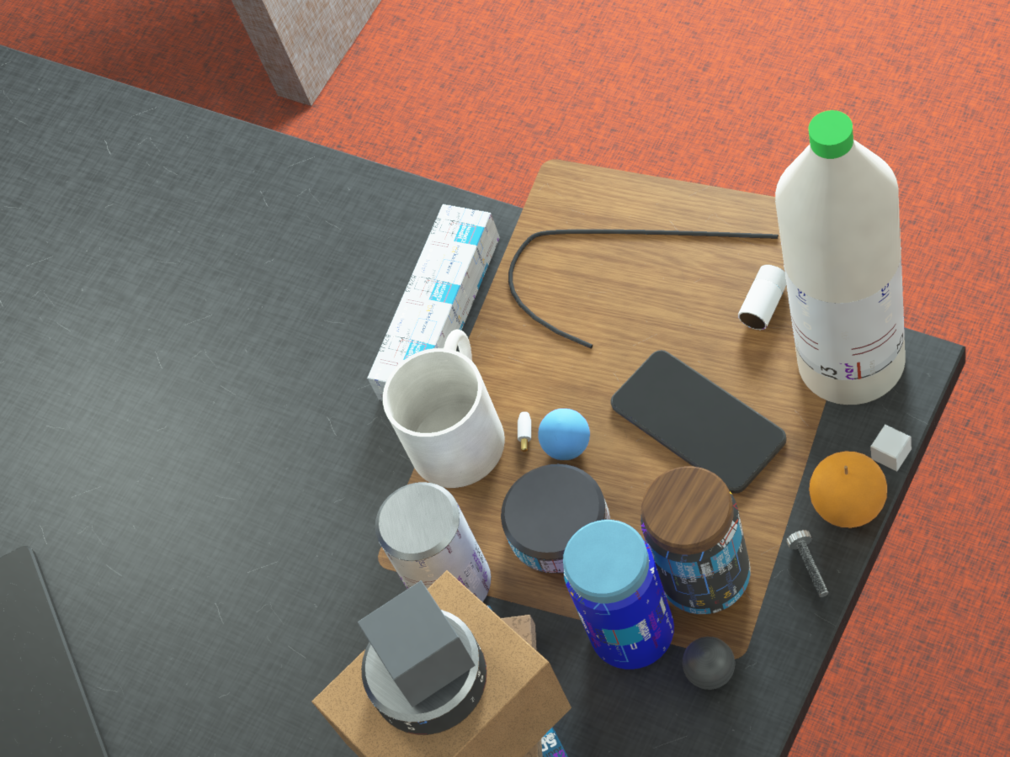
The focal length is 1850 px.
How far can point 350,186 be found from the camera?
1.736 metres

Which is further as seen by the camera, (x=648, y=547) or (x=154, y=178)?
(x=154, y=178)

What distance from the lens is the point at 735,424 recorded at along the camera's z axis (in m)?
1.515

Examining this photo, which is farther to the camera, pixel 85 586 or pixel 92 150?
pixel 92 150

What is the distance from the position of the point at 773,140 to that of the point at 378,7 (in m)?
0.675

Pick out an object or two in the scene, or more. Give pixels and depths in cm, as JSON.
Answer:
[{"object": "jar", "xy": [695, 539], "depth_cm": 134.4}, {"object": "can", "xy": [550, 513], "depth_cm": 147.8}]

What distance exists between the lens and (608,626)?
135.7cm

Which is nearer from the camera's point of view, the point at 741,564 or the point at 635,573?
the point at 635,573

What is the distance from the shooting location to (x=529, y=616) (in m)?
1.435

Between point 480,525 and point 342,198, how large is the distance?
379 mm

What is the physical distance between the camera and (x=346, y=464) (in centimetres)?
158.2

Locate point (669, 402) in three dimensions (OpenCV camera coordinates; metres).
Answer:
(0.137, 0.020, 1.538)

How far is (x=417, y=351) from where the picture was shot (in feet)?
5.175

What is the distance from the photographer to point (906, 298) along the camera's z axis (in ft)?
7.821

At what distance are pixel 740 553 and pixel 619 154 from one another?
128.2 centimetres

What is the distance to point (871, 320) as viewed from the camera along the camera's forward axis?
140.7 centimetres

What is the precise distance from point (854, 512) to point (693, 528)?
0.489 ft

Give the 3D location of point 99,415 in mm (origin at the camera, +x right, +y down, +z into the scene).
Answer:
(-364, 34, 1661)
